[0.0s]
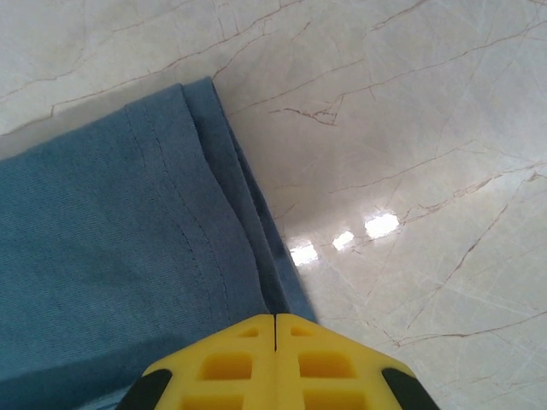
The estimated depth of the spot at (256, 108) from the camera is 0.110 metres.
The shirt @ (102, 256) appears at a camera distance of 0.125 metres.
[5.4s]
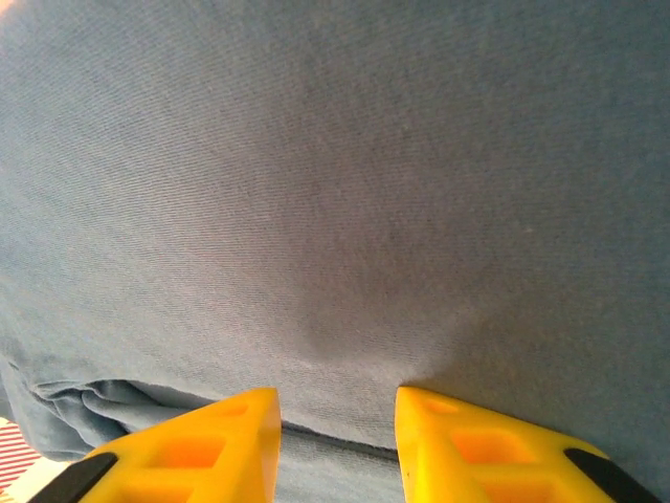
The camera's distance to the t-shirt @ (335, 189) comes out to 0.068 metres.
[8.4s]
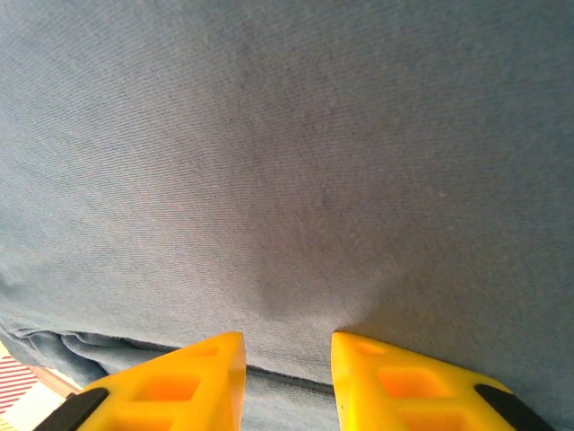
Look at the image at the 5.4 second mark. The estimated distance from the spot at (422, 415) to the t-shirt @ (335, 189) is 0.043 metres.
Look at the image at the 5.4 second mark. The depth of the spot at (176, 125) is 0.079 metres.
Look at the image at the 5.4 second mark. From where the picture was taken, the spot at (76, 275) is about 0.134 metres away.
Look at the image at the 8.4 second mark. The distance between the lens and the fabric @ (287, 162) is 0.067 metres.
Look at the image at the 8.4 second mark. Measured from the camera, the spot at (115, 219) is 0.111 metres away.
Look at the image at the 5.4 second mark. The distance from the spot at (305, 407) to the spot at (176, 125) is 0.077 metres.
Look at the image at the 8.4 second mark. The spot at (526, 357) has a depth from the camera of 0.064 metres.
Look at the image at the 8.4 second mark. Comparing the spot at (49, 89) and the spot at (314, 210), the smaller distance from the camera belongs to the spot at (314, 210).
